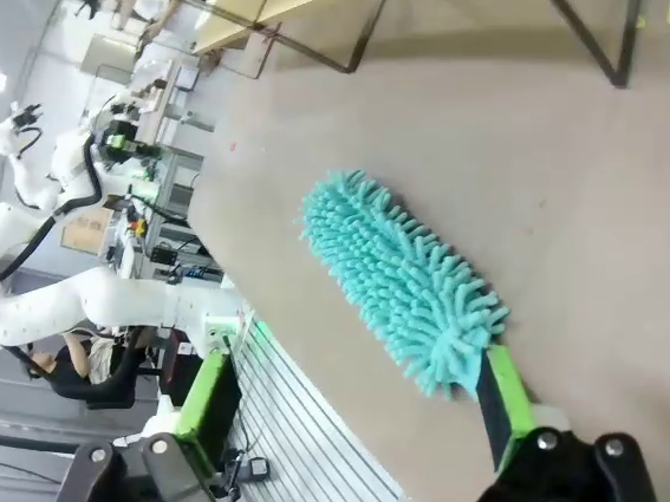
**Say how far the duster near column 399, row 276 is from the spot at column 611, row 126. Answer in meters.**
0.224 meters

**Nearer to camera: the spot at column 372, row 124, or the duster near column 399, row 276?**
the duster near column 399, row 276

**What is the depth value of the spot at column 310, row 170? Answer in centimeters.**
62.3 centimeters

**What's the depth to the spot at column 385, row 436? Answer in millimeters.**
399 millimeters

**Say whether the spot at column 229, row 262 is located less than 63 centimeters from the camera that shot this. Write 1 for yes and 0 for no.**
0

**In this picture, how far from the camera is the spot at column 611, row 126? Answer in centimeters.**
26.8 centimeters

